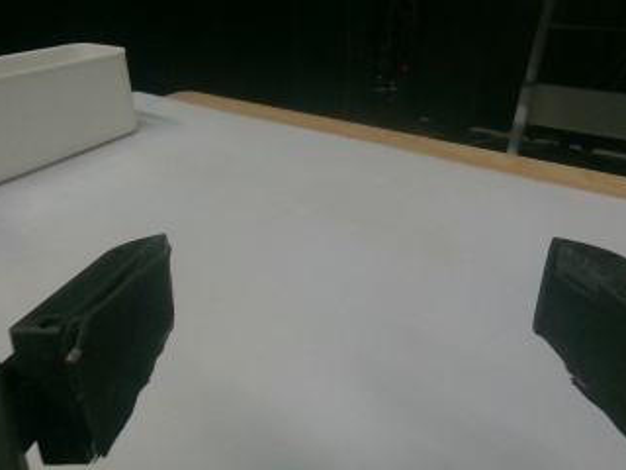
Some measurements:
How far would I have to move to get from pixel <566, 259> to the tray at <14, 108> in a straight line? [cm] 47.2 cm
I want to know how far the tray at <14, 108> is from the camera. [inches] 15.6 in
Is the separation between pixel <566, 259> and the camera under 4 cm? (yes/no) no
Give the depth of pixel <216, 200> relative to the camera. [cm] 37.2 cm
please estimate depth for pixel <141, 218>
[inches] 13.8 in
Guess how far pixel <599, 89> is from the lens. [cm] 149.9 cm
